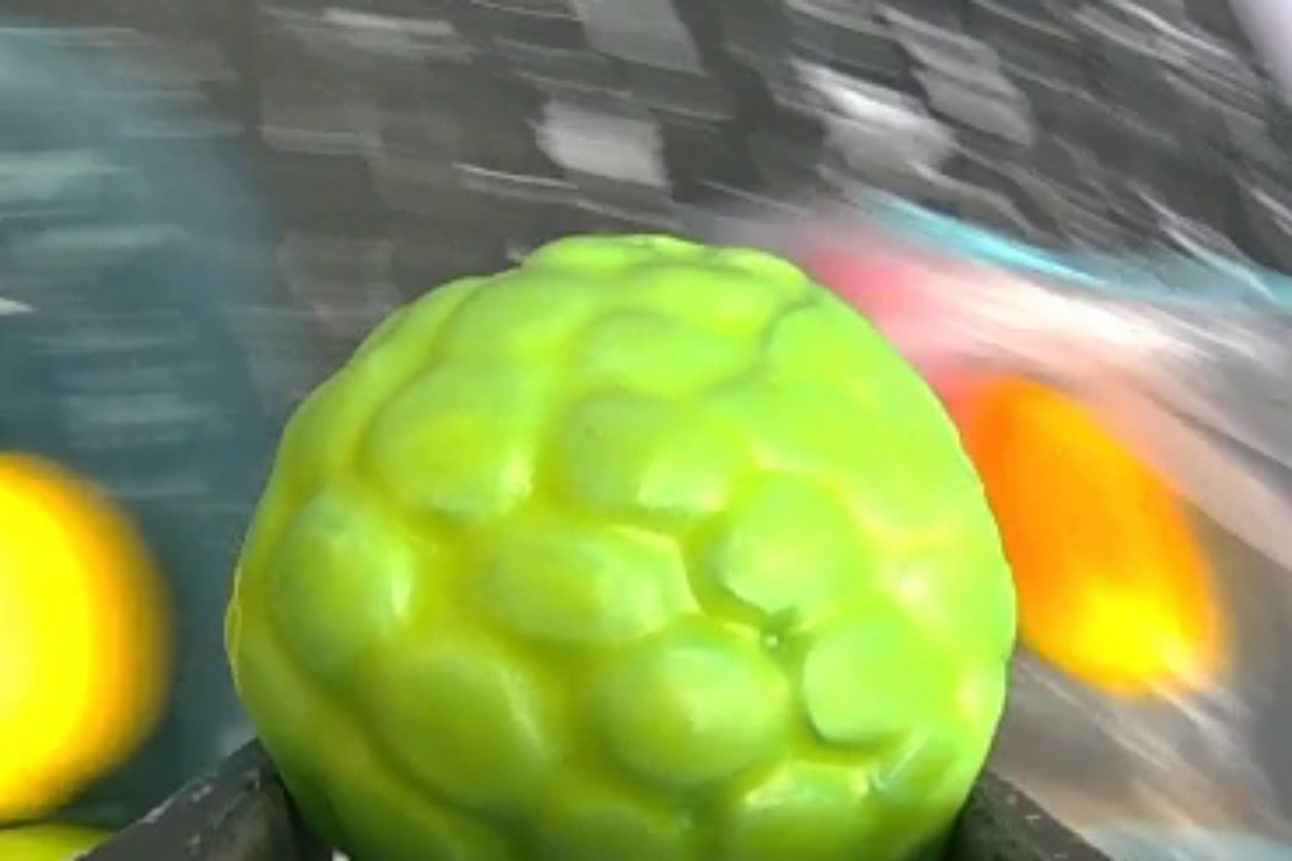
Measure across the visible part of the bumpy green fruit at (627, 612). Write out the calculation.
Actual span ≈ 7.0 cm
Opposite edges: (255, 519), (999, 705)
Span in the image = √((999 − 255)² + (705 − 519)²) = 767 px
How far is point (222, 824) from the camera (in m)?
0.112
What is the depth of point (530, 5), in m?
0.488
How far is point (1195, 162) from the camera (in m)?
0.599
